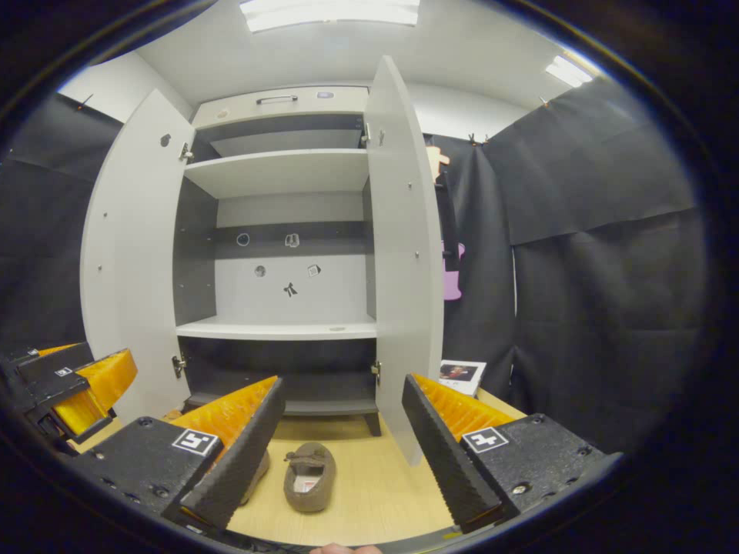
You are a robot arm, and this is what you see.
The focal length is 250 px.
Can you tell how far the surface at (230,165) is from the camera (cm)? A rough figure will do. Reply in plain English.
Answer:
It's roughly 48 centimeters from the lens.
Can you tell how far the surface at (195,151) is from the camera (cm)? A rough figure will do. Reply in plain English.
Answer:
It's roughly 46 centimeters from the lens.
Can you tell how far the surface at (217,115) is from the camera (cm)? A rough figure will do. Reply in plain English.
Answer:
It's roughly 44 centimeters from the lens.
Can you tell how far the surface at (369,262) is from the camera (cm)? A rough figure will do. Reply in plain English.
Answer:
It's roughly 69 centimeters from the lens.
